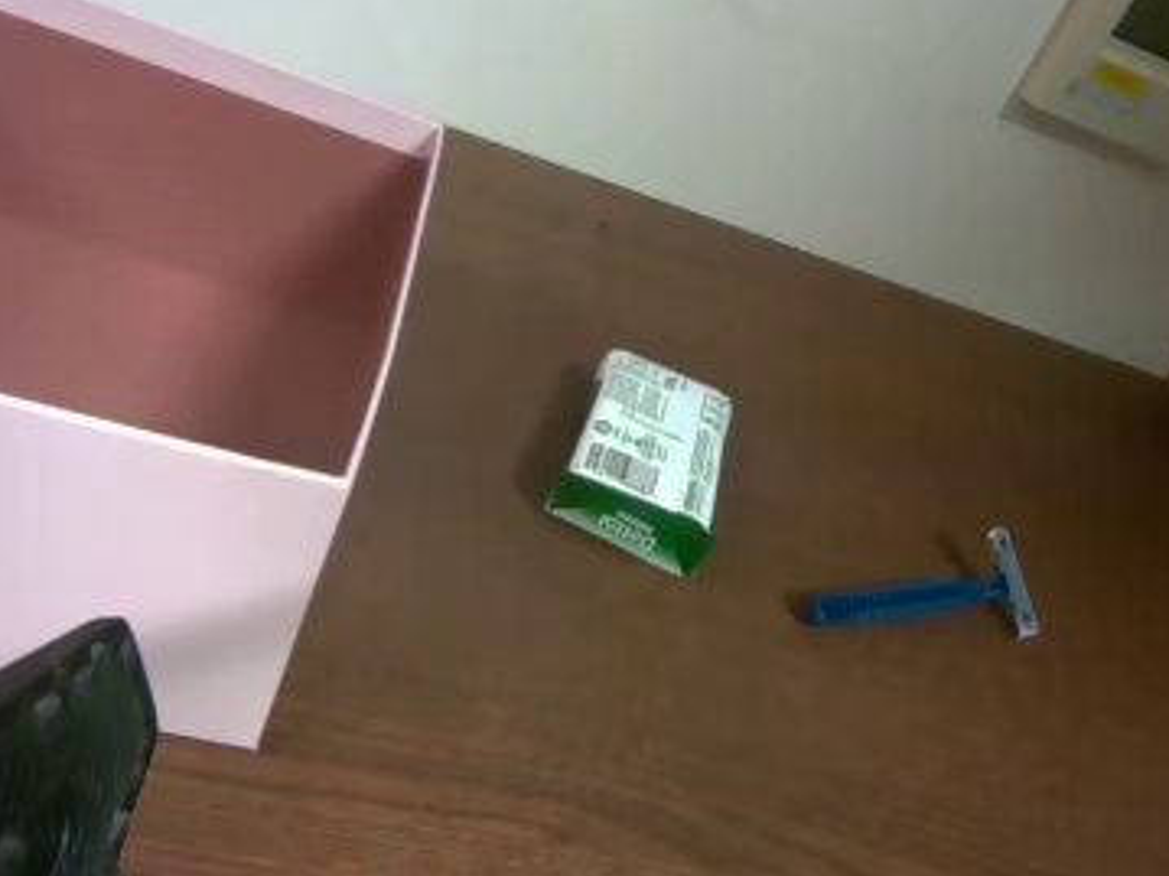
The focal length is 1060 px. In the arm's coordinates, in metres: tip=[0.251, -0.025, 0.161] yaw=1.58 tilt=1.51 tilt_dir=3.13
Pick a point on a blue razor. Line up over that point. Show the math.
Blue razor: at (919, 600)
Going straight down, the gripper lands: below the picture
Error right in the picture ≈ 0.179 m
Error up in the picture ≈ 0.236 m
Picture right, in the arm's axes = (cos(yaw), sin(yaw)) = (cos(1.58), sin(1.58)) = (-0.009, 1.000)
Picture up, in the arm's axes = (-sin(yaw), cos(yaw)) = (-1.000, -0.009)
Move = error right · picture right + error up · picture up = 0.179 · (-0.009, 1.000) + 0.236 · (-1.000, -0.009) = (-0.238, 0.177) m
New position = tip + move = (0.251, -0.025) + (-0.238, 0.177) = (0.013, 0.152) m
Distance to move = √((-0.238)² + 0.177²) = 0.297 m
Lined up to begin with (within 0.02 m)? 0.297 ≥ 0.02, so no
